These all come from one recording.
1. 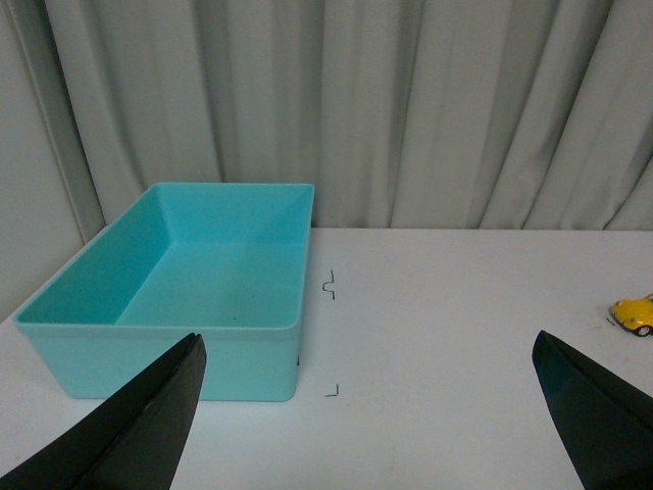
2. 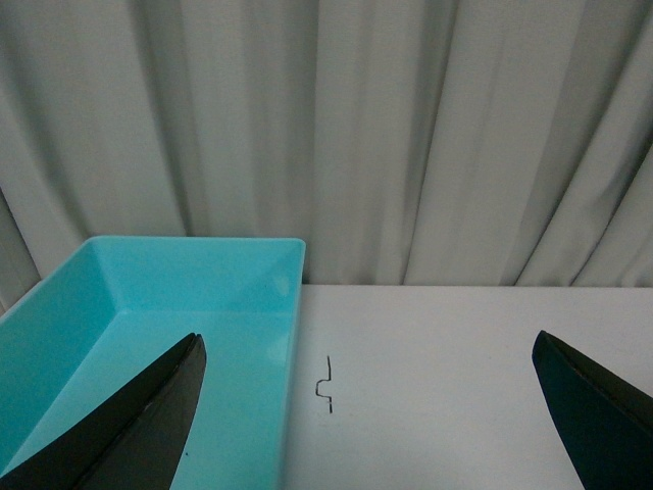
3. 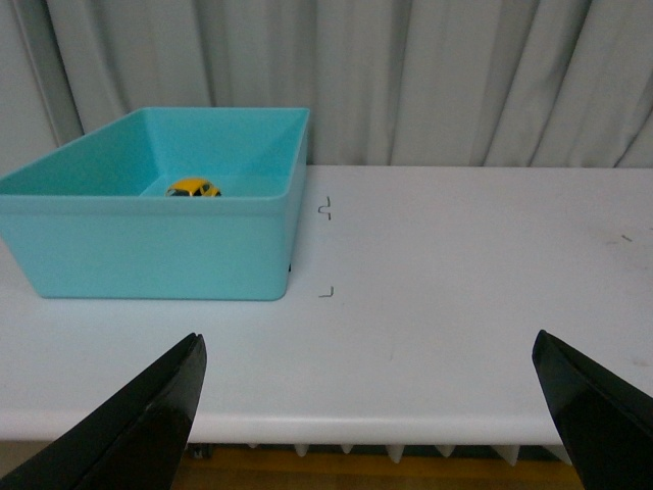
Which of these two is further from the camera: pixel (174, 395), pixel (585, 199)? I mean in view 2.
pixel (585, 199)
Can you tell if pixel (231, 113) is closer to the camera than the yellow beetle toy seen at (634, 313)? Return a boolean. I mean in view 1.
false
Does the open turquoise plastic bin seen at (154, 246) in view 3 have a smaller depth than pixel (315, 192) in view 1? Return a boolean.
true
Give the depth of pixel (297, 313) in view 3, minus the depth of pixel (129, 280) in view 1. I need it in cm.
-14.2
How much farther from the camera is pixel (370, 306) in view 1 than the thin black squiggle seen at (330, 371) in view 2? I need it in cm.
9.2
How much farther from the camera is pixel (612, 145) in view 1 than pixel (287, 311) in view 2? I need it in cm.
9.0
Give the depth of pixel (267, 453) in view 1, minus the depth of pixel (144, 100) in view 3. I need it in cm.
-24.4
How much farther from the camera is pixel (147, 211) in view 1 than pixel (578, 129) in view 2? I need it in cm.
11.3
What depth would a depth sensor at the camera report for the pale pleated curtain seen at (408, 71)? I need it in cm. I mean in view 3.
55.9
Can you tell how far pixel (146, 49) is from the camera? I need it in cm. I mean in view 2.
38.9
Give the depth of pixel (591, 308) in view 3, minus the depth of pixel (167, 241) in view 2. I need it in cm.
-6.1
